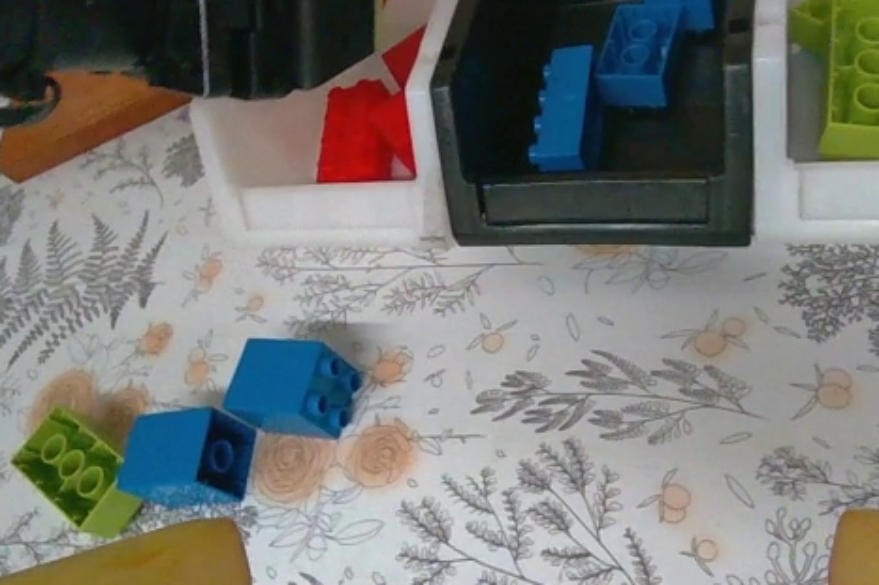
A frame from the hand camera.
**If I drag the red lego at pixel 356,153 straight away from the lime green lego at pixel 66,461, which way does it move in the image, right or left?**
right

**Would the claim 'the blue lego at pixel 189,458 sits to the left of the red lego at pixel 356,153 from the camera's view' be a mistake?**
no

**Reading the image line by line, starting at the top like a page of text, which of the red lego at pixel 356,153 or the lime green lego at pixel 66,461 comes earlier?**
the red lego

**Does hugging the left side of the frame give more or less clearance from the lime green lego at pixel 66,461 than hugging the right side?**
less

